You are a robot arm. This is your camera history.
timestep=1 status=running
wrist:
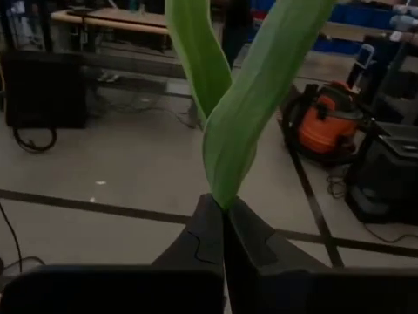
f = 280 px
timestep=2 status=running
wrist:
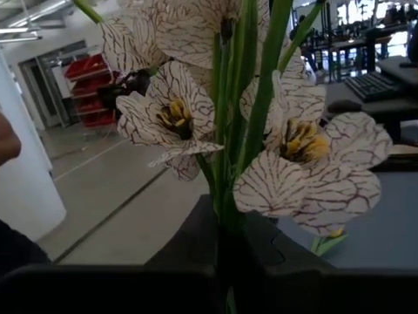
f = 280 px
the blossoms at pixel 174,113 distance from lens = 0.09 m
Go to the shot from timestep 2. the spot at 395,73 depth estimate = 1.14 m
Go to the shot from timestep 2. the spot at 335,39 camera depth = 3.72 m
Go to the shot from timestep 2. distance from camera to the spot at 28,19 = 4.69 m
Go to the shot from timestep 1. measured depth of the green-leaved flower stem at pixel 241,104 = 0.09 m
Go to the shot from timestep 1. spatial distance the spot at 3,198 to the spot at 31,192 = 0.15 m
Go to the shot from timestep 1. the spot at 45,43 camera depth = 2.26 m
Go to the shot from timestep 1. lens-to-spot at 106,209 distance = 1.66 m
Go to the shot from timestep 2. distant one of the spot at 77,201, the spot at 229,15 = The spot at 77,201
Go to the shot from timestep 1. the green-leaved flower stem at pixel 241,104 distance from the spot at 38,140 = 2.42 m
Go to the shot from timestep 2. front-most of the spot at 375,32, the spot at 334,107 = The spot at 334,107
